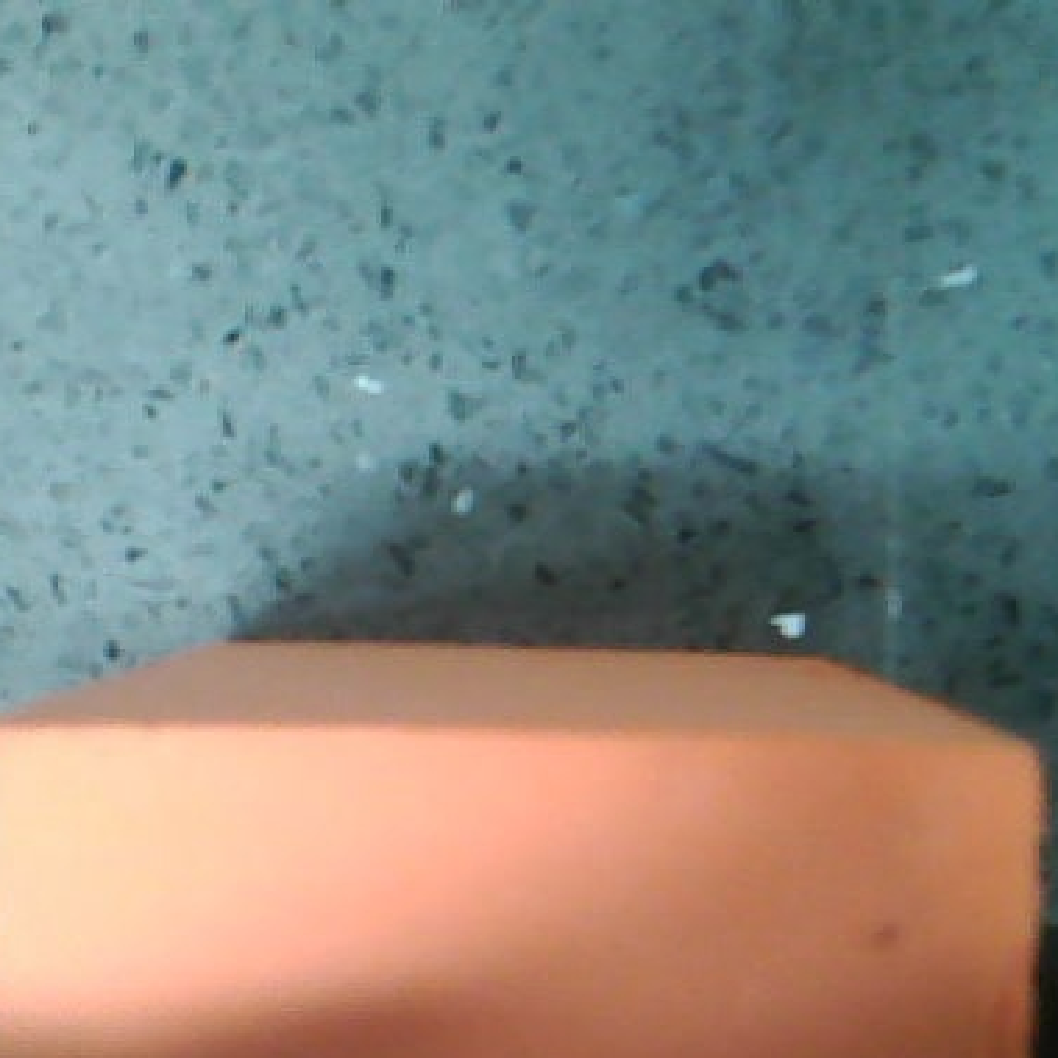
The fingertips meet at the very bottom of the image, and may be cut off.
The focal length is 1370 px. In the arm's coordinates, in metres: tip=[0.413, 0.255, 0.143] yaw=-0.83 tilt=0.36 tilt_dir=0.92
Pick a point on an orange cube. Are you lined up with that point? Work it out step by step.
Orange cube: pixel (505, 920)
Going straight down, the gripper lands at: (530, 1012)
Offset right in the picture ≈ 0.001 m
Offset up in the picture ≈ 0.016 m
Picture right, in the arm's axes = (cos(yaw), sin(yaw)) = (cos(-0.83), sin(-0.83)) = (0.675, -0.738)
Picture up, in the arm's axes = (-sin(yaw), cos(yaw)) = (0.738, 0.675)
Move = offset right × picture right + offset up × picture up = 0.001 × (0.675, -0.738) + 0.016 × (0.738, 0.675) = (0.012, 0.010) m
New position = tip + move = (0.413, 0.255) + (0.012, 0.010) = (0.425, 0.265) m
Distance to move = √(0.012² + 0.010²) = 0.016 m
Lined up (within 0.02 m)? 0.016 < 0.02, so yes
